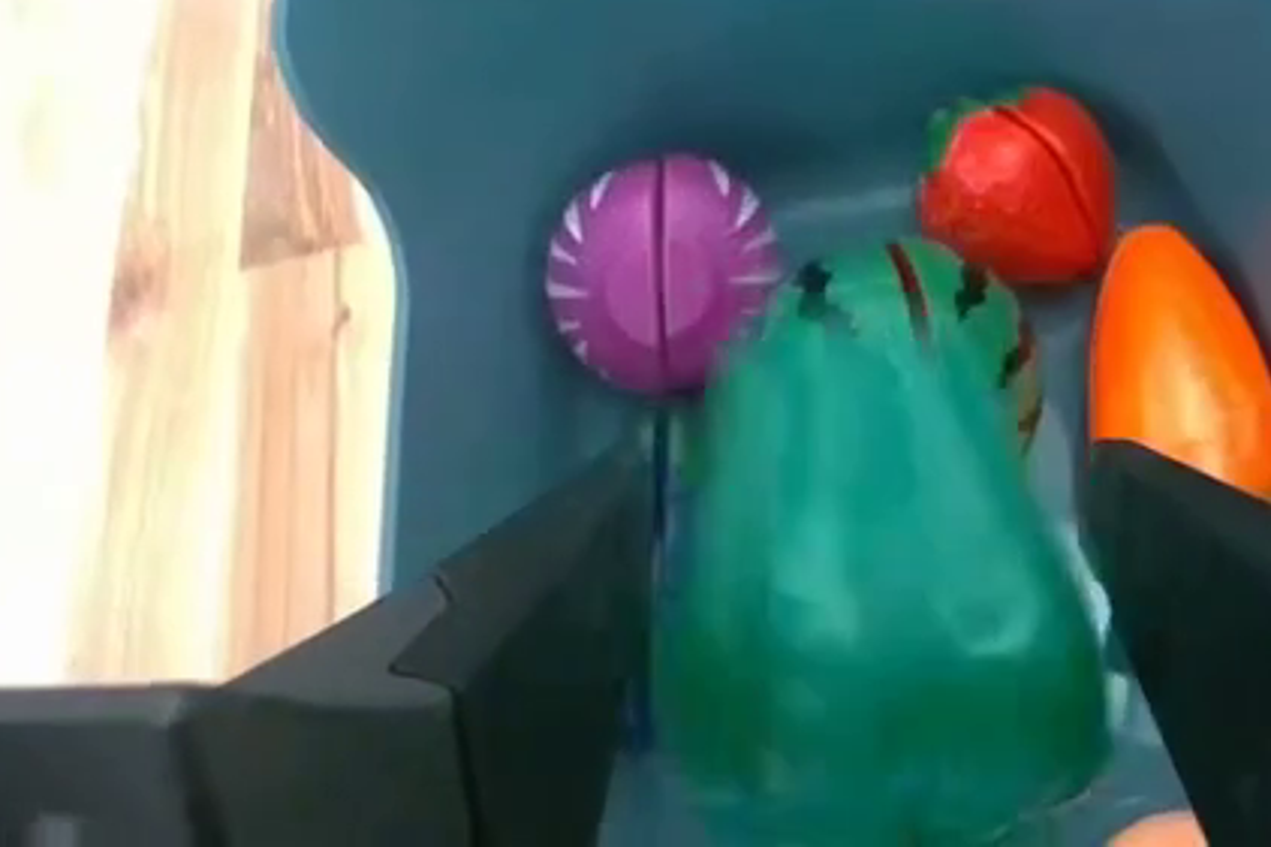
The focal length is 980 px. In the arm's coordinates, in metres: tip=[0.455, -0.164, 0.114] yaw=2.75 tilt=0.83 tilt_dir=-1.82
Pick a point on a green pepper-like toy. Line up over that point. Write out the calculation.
Green pepper-like toy: pixel (880, 676)
Going straight down, the gripper lands at: (876, 478)
Gap right in the image: about 0.001 m
Gap up in the image: about -0.024 m
Image right, in the arm's axes = (cos(yaw), sin(yaw)) = (cos(2.75), sin(2.75)) = (-0.924, 0.382)
Image up, in the arm's axes = (-sin(yaw), cos(yaw)) = (-0.382, -0.924)
Move = gap right * image right + gap up * image up = 0.001 * (-0.924, 0.382) + (-0.024) * (-0.382, -0.924) = (0.008, 0.023) m
Goal = tip + move = (0.455, -0.164) + (0.008, 0.023) = (0.463, -0.141) m
Length of the move = sqrt(0.008^2 + 0.023^2) = 0.024 m
Already lined up (within 0.02 m)? 0.024 >= 0.02, so no
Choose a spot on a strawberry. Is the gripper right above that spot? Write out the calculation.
Strawberry: pixel (1013, 188)
Going straight down, the gripper lands at: (876, 478)
Gap right in the image: about 0.027 m
Gap up in the image: about 0.086 m
Image right, in the arm's axes = (cos(yaw), sin(yaw)) = (cos(2.75), sin(2.75)) = (-0.924, 0.382)
Image up, in the arm's axes = (-sin(yaw), cos(yaw)) = (-0.382, -0.924)
Move = gap right * image right + gap up * image up = 0.027 * (-0.924, 0.382) + 0.086 * (-0.382, -0.924) = (-0.058, -0.069) m
Goal = tip + move = (0.455, -0.164) + (-0.058, -0.069) = (0.397, -0.233) m
Length of the move = sqrt((-0.058)^2 + (-0.069)^2) = 0.090 m
Lined up (within 0.02 m)? 0.090 >= 0.02, so no
